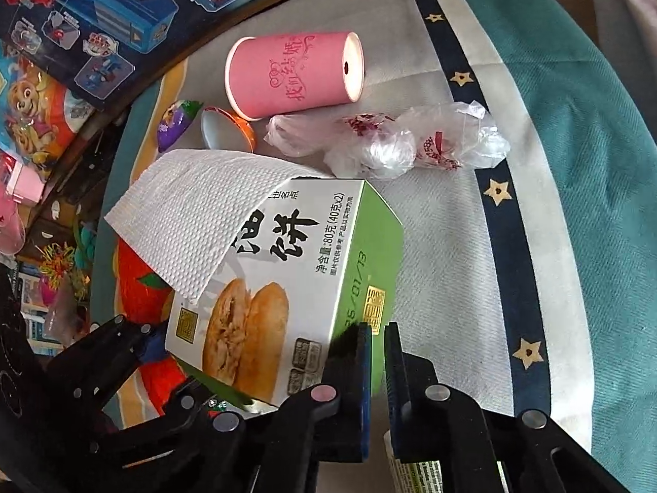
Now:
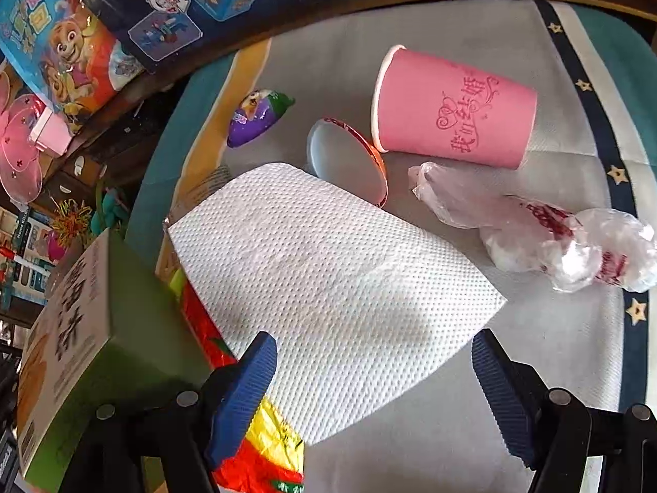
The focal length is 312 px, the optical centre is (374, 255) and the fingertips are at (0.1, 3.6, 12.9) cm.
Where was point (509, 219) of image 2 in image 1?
[333, 136]
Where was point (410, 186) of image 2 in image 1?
[263, 137]
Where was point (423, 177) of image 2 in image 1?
[273, 128]
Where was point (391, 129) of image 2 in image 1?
[246, 100]
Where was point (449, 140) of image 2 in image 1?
[285, 94]
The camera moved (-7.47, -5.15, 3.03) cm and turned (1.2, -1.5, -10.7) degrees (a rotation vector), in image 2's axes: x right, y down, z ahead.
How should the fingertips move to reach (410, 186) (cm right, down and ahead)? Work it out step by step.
Match in image 1: (263, 137)
Lens distortion: too large to triangulate
Depth ≈ 17.7 cm
Right of the camera = (x − centre x) × depth ÷ focal length = (410 − 374) × 17.7 ÷ 312 = 2.0 cm
Down from the camera = (y − centre y) × depth ÷ focal length = (186 − 255) × 17.7 ÷ 312 = -3.9 cm
From the fingertips = (right, down, depth) − fingertips = (2.0, -3.9, 17.7) − (0.1, 3.6, 12.9) = (1.9, -7.5, 4.8) cm
Between the fingers? no
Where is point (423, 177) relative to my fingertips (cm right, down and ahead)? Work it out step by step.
Match in image 1: (273, 128)
Lens distortion: too large to triangulate
Depth ≈ 16.7 cm
Right of the camera = (x − centre x) × depth ÷ focal length = (423 − 374) × 16.7 ÷ 312 = 2.6 cm
Down from the camera = (y − centre y) × depth ÷ focal length = (177 − 255) × 16.7 ÷ 312 = -4.2 cm
From the fingertips = (right, down, depth) − fingertips = (2.6, -4.2, 16.7) − (0.1, 3.6, 12.9) = (2.5, -7.8, 3.8) cm
Between the fingers? no
